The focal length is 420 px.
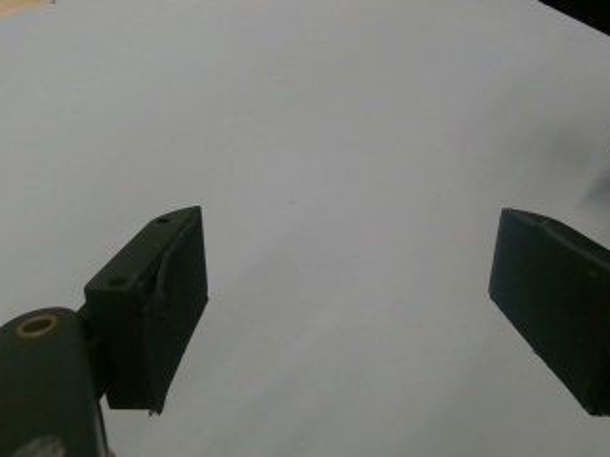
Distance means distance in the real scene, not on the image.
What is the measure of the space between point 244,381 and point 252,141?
14.7 cm

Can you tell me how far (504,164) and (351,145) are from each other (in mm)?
110

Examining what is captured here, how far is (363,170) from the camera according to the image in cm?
26.4

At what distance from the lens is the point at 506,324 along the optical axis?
218 millimetres

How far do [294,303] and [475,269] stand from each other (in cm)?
10.7

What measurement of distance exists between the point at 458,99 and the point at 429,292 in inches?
6.87

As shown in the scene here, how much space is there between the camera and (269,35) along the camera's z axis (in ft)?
1.08

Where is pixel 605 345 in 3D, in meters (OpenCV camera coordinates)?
(0.051, 0.020, 0.070)

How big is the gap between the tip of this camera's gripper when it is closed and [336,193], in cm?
14.1

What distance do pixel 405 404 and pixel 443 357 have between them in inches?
1.26

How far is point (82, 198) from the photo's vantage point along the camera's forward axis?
22.3cm

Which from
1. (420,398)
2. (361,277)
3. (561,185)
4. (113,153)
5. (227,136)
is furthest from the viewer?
(561,185)

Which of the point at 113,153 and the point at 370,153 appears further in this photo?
the point at 370,153

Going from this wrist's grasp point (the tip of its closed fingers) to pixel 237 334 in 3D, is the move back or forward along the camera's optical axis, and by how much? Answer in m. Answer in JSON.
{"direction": "forward", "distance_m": 0.083}

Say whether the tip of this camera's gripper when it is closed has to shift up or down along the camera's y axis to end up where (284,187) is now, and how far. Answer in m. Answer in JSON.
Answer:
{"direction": "up", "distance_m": 0.026}

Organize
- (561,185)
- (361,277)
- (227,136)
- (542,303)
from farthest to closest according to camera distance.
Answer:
(561,185)
(227,136)
(361,277)
(542,303)

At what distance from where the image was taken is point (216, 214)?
0.23 m

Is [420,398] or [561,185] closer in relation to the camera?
[420,398]

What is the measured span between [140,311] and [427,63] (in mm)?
336

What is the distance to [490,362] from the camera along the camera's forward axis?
20.5 cm

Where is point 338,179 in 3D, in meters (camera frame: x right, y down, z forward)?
(0.021, -0.030, 0.256)

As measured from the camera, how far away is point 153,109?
266 millimetres

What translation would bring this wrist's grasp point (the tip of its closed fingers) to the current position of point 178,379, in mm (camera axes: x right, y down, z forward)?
(-66, 64, 68)

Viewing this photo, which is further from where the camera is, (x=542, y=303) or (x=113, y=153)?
(x=113, y=153)

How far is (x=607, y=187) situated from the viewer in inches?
11.44

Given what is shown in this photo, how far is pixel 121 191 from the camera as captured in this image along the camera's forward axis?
9.03 inches

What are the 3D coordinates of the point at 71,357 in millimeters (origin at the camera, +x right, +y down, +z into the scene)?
(-33, 18, 58)
